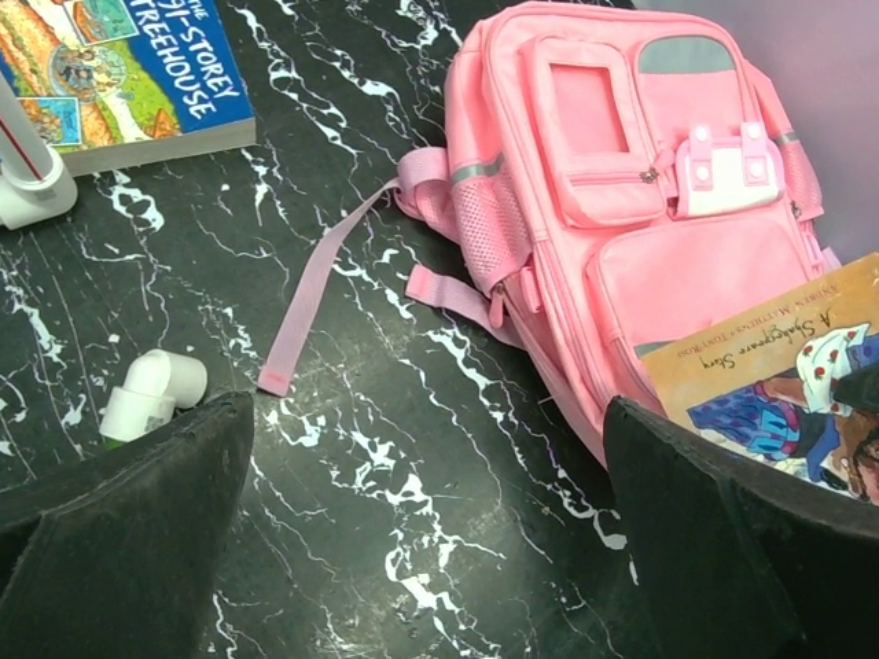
Find the left/right offset of the pink student bag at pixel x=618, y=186 relative to the tips of the gripper. Answer in inches. Just the number. Count right as positive.
=> +5.6
Please say distance from gripper finger tip until the pink strap at pixel x=286, y=349. Answer in inches. Just the number.
=> 11.6
Tell me the along-axis distance from the gripper's tips to the pink student bag. Answer in inches. Just the number.
=> 11.6
